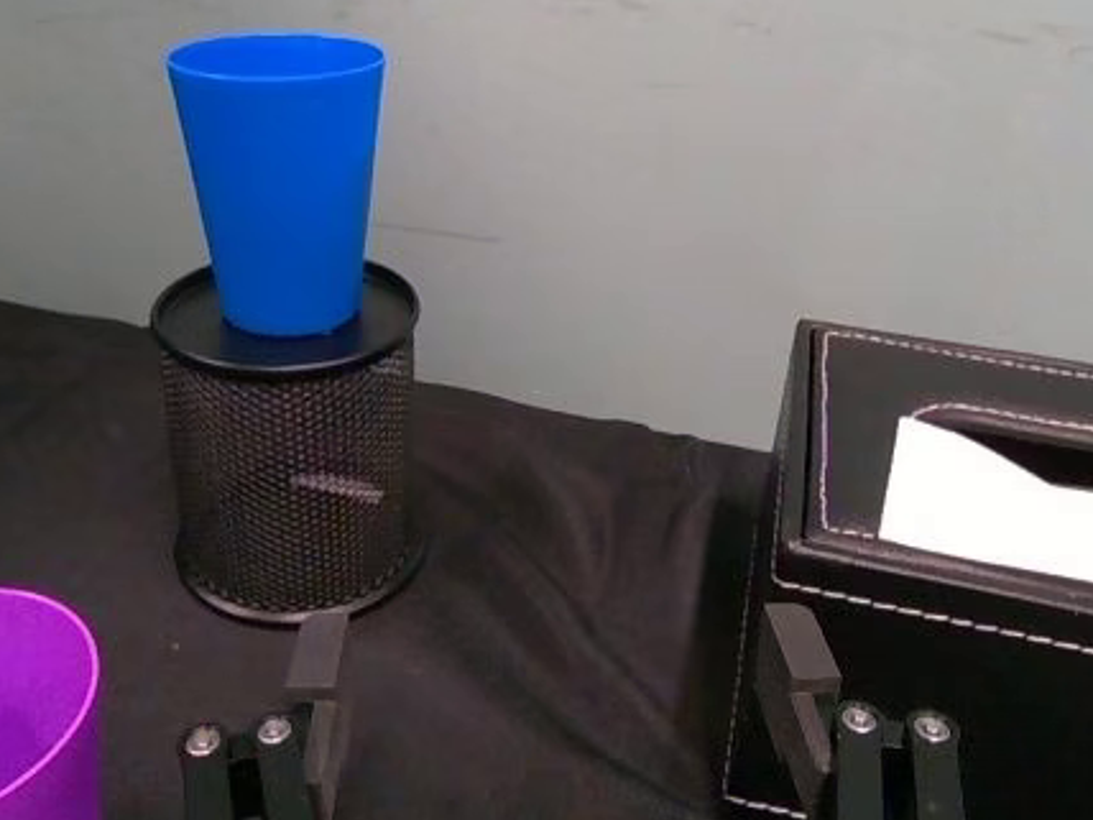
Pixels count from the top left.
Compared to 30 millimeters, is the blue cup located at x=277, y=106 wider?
Yep

